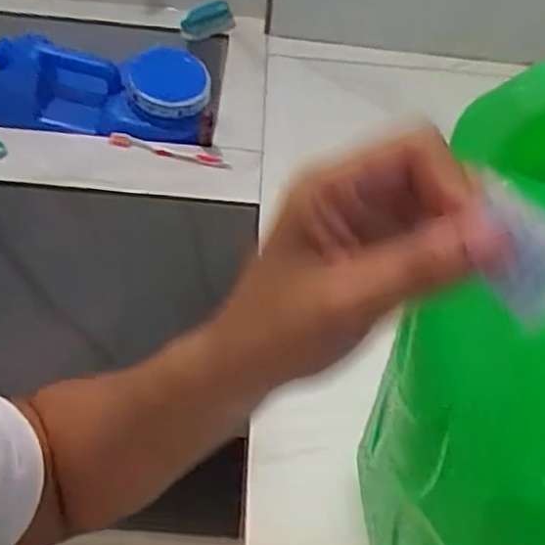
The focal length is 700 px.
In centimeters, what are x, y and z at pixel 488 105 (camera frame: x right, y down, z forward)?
(11.8, -9.1, 38.8)

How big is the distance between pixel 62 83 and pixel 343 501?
2.425 feet

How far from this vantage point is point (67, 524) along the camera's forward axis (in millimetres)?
397

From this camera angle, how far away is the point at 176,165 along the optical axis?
0.983 metres

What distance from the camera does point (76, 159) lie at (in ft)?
3.192

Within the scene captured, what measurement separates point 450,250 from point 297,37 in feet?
3.904

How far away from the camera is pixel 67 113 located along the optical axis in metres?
1.035

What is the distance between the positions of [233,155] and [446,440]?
70.2 centimetres

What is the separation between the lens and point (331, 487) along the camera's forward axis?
618 mm

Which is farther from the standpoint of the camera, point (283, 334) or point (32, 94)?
point (32, 94)

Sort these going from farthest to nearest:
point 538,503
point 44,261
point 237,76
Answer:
point 237,76 → point 44,261 → point 538,503

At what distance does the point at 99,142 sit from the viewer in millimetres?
1011

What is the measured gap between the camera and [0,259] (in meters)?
1.053

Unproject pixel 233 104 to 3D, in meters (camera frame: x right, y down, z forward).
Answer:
(-0.070, -0.300, 1.258)

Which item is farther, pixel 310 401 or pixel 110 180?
pixel 110 180

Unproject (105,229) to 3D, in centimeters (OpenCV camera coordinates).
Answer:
(-23.4, -6.0, 97.7)

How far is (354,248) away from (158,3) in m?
1.322

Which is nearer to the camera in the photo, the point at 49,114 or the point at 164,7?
the point at 49,114

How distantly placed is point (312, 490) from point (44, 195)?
1.820ft

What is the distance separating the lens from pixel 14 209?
957mm

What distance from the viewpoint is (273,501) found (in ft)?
2.035

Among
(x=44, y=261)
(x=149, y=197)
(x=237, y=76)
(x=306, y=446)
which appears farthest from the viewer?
(x=237, y=76)

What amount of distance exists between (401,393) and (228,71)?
37.37 inches
